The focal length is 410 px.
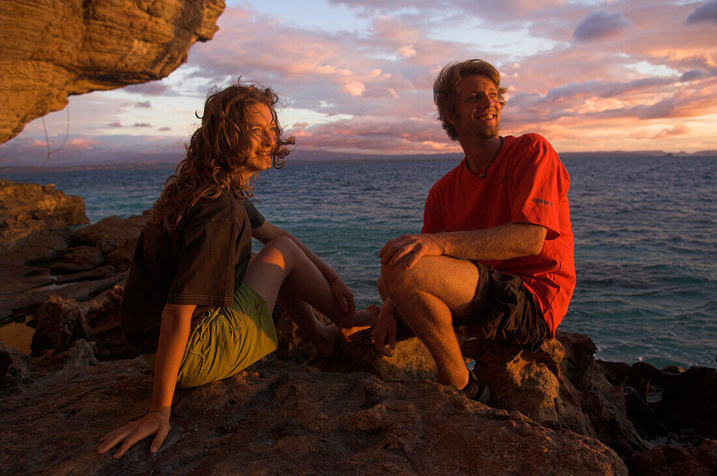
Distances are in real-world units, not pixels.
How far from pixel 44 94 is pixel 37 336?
994 cm

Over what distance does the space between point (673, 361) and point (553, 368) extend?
10.4 ft

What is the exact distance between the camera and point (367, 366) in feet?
9.05

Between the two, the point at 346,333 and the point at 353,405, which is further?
the point at 346,333

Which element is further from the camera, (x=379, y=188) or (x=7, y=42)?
(x=379, y=188)

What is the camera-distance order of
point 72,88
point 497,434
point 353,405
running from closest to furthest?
point 497,434, point 353,405, point 72,88

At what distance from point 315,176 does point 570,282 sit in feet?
165

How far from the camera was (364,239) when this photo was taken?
1108 cm

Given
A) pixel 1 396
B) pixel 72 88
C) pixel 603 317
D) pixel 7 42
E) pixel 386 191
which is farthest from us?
pixel 386 191

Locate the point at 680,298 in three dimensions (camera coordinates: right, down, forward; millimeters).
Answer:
(4980, 939, 6355)

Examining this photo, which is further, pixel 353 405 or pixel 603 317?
pixel 603 317

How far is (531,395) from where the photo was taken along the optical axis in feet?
7.97

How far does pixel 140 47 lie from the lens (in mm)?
11633

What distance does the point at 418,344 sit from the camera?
2832mm

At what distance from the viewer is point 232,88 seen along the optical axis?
2137mm

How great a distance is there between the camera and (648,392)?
11.9 feet

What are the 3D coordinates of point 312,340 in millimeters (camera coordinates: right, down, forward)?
(-324, 721, 2893)

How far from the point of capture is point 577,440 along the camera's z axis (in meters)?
1.57

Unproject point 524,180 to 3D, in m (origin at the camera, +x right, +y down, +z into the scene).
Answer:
(0.92, -0.32, 2.27)

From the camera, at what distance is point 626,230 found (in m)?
11.8

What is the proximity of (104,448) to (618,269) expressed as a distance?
28.6 feet

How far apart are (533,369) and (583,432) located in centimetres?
48

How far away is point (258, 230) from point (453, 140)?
183cm
